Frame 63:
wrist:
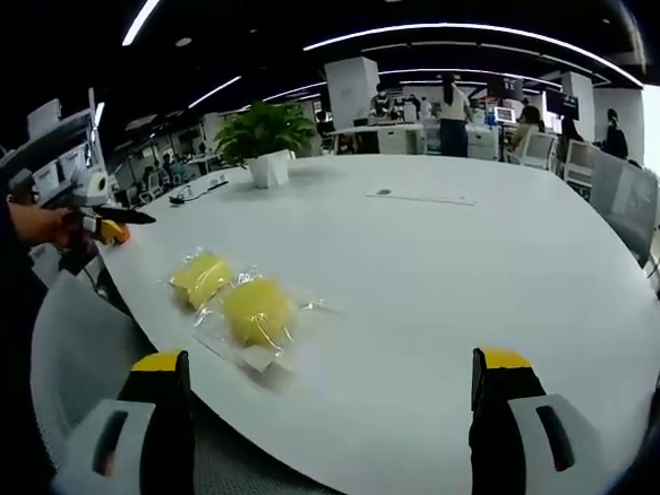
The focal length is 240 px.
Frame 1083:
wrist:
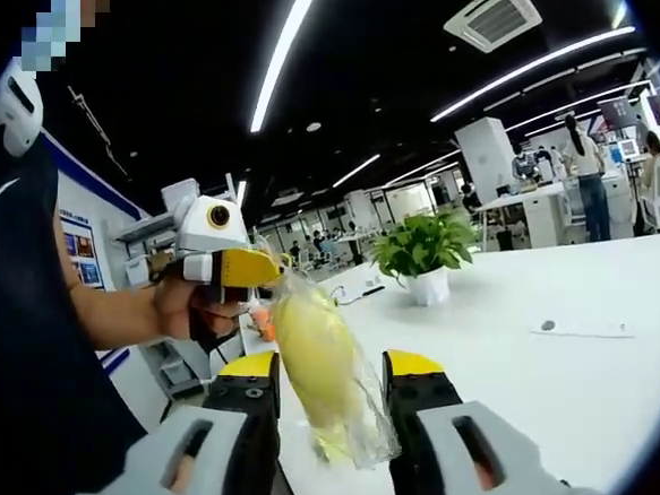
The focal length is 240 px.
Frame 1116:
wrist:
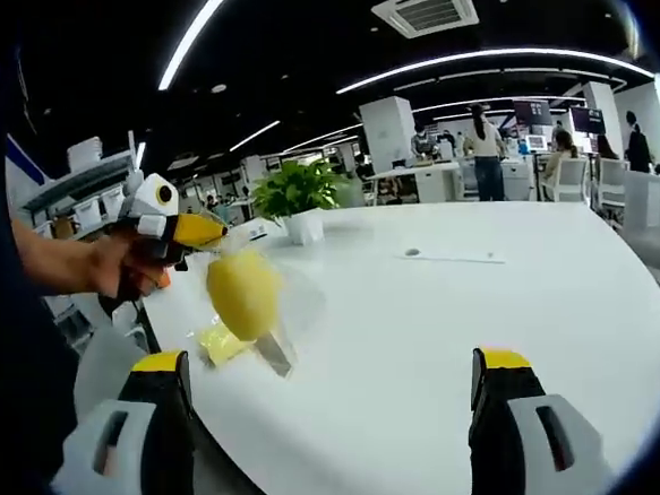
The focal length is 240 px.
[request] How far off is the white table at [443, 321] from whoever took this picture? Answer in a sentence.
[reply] It's 34.3 centimeters away.
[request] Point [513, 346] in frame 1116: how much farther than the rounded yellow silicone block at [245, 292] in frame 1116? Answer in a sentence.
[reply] Point [513, 346] in frame 1116 is 7.9 centimeters farther back.
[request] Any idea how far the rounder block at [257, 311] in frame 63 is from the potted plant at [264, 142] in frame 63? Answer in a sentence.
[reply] It's about 68.2 centimeters.
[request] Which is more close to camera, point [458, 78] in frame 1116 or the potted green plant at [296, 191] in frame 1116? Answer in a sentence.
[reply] The potted green plant at [296, 191] in frame 1116 is nearer.
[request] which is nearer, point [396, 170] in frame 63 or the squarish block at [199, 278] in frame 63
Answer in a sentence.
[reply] The squarish block at [199, 278] in frame 63 is the nearer one.
